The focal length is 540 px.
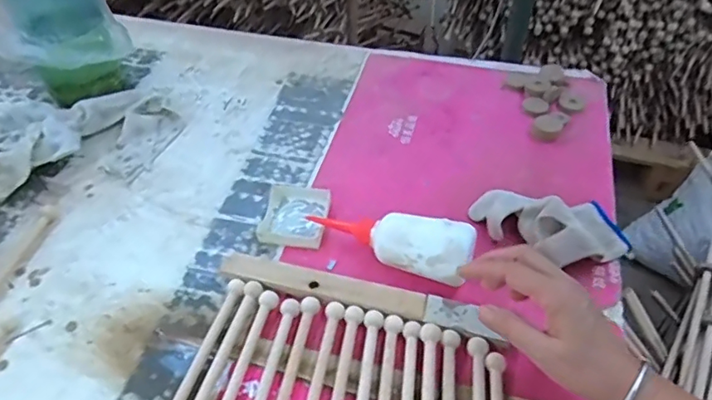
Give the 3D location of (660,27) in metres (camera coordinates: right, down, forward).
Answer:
(0.725, -0.410, 1.288)

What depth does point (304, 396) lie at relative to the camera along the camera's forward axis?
18.82 inches

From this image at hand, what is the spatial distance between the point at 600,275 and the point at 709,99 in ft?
3.45

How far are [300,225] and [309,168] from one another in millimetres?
98

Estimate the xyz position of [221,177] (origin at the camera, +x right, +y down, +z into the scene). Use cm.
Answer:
(-16.7, -2.9, 67.5)

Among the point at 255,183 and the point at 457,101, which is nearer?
the point at 255,183

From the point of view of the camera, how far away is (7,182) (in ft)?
2.08

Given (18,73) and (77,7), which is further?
(18,73)

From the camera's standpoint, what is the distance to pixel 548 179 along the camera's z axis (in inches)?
25.37

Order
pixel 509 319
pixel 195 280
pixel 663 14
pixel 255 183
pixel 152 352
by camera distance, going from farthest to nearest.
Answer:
1. pixel 663 14
2. pixel 255 183
3. pixel 195 280
4. pixel 152 352
5. pixel 509 319

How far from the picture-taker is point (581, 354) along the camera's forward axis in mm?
402

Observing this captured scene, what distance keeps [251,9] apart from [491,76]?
783 millimetres

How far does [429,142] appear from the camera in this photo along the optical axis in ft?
2.36

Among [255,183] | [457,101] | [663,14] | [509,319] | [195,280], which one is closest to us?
[509,319]

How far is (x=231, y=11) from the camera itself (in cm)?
133.8

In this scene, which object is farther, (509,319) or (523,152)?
(523,152)

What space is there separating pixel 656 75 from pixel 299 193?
113.1 cm

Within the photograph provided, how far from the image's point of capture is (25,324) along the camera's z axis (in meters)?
0.53

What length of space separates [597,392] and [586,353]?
28 millimetres

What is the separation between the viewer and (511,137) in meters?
0.71

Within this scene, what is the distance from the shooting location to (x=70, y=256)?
59.5cm

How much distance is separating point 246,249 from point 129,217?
0.15 metres

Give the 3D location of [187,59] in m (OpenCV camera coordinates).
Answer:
(-0.265, -0.222, 0.854)
